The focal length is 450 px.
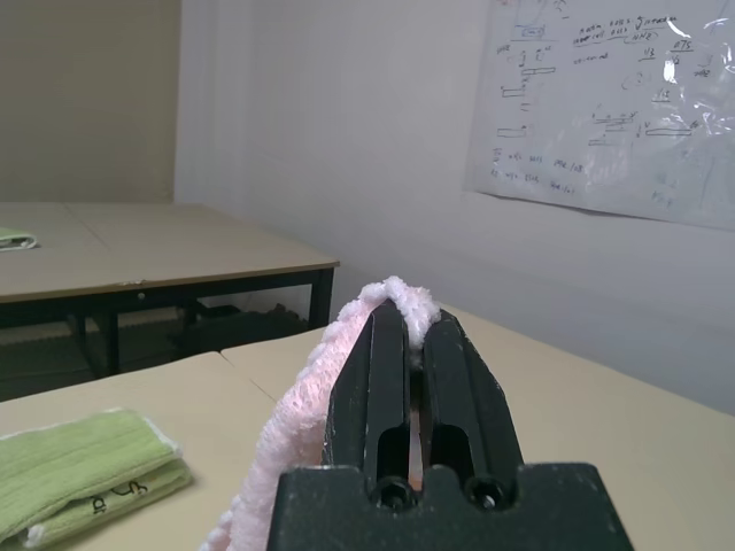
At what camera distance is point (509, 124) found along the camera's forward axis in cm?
131.5

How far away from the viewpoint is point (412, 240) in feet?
5.292

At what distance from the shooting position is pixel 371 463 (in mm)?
73

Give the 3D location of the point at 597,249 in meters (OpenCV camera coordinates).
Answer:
(0.621, -0.071, 1.195)

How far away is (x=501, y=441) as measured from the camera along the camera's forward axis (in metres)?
0.078

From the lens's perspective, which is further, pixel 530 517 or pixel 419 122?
pixel 419 122

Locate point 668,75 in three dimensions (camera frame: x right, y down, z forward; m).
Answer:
(0.712, -0.470, 1.045)

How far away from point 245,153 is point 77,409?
1.885 meters

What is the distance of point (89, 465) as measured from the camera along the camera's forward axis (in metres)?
0.414

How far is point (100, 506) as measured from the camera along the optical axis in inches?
15.97

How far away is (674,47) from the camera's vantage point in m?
1.033

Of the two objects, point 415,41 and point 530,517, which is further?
point 415,41

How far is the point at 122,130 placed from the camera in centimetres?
217.1

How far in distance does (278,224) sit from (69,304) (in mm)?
1220

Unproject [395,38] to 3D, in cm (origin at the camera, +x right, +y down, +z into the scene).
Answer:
(11.1, -82.8, 156.2)

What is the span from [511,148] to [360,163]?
0.619 metres

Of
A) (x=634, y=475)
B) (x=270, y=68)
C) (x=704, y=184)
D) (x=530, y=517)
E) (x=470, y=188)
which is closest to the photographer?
(x=530, y=517)

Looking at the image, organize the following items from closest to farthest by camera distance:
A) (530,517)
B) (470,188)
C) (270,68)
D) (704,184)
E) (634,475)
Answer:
(530,517) → (634,475) → (704,184) → (470,188) → (270,68)

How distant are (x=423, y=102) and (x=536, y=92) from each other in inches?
15.43

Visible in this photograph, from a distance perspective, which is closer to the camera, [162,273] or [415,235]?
[162,273]

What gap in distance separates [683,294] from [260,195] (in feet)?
5.784

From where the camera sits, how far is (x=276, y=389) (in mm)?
668

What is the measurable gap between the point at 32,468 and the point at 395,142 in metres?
1.433
